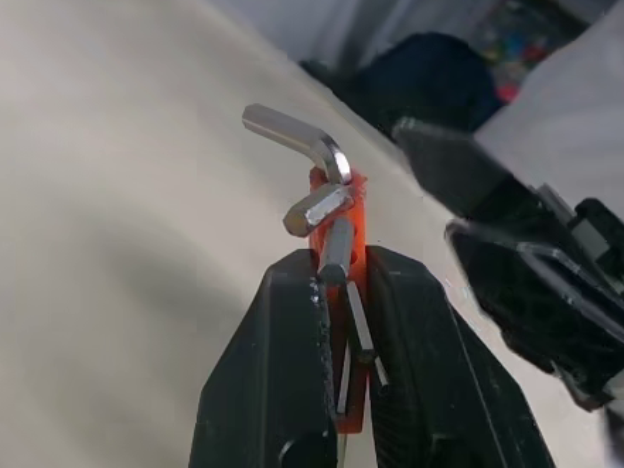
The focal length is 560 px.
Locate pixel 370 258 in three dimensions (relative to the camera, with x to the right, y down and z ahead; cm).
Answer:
(0.9, 0.4, 8.9)

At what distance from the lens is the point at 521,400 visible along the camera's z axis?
66mm

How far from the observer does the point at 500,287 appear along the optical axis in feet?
0.536

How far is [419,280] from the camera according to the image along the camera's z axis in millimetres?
80

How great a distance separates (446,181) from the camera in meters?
0.218

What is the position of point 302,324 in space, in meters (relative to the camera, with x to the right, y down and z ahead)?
(-0.001, 0.011, 0.071)

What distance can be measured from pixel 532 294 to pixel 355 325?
0.104 meters

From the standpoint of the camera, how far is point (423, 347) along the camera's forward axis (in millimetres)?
68

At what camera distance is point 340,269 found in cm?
8.4

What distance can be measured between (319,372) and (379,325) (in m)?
0.014

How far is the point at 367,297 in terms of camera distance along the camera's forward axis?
0.085 metres

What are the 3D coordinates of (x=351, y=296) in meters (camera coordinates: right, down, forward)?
(0.006, 0.009, 0.082)

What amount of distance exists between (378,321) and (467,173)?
150 mm

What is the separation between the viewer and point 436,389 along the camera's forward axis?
0.064 metres

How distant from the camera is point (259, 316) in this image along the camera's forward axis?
0.237ft

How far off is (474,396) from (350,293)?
0.081 ft
